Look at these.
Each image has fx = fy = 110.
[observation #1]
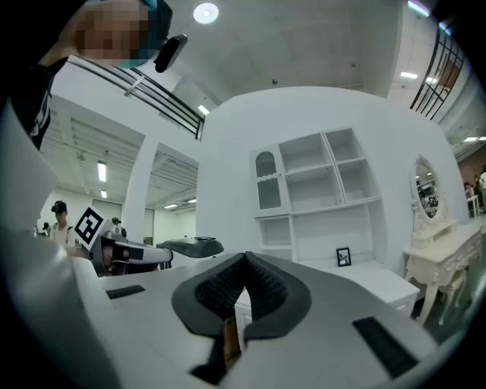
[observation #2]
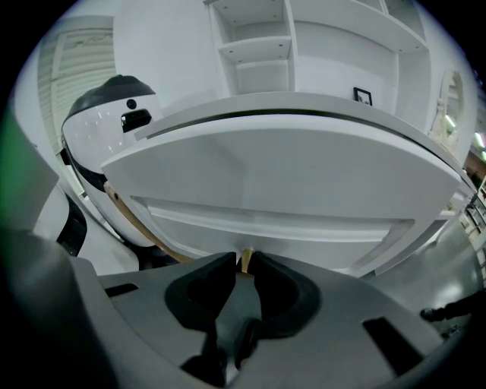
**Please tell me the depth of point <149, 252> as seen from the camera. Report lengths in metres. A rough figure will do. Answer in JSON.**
{"result_m": 0.5}

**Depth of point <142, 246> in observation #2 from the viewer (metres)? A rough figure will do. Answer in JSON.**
{"result_m": 0.5}

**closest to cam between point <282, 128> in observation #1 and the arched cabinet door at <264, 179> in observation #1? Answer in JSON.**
{"result": "arched cabinet door at <264, 179> in observation #1"}

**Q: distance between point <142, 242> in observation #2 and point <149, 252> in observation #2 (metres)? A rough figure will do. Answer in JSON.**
{"result_m": 0.1}

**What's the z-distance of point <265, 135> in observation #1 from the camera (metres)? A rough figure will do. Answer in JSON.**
{"result_m": 1.4}

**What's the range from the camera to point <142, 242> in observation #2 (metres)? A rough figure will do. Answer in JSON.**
{"result_m": 0.5}

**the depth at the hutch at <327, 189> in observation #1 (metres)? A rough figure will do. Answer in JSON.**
{"result_m": 1.0}

